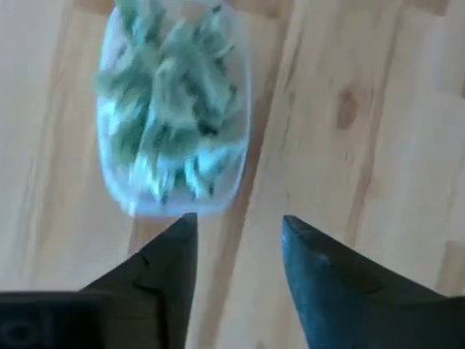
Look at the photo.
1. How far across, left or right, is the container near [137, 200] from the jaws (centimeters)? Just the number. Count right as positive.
-6.2
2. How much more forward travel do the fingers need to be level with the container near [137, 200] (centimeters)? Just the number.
9.1
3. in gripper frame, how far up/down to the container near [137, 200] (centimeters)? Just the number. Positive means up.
-2.8
